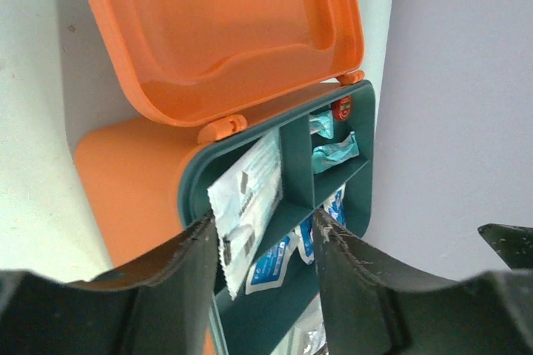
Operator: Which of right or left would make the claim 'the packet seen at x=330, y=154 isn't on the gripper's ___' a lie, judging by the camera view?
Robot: Right
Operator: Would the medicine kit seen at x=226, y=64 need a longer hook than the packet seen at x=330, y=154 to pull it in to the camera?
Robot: No
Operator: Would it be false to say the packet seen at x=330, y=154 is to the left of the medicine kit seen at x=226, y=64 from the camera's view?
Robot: Yes
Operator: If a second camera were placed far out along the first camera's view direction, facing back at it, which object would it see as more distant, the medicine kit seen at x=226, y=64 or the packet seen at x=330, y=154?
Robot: The medicine kit
